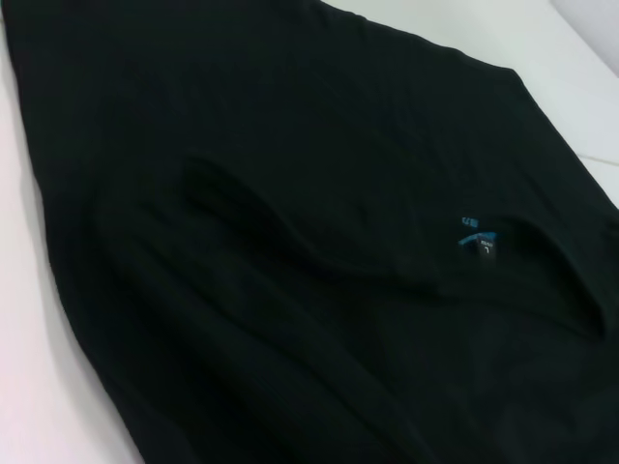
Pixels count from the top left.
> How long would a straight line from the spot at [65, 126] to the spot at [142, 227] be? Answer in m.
0.059 meters
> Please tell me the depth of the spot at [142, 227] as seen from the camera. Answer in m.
0.235 meters
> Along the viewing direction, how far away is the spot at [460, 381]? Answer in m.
0.278 meters
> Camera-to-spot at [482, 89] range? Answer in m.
0.538 meters
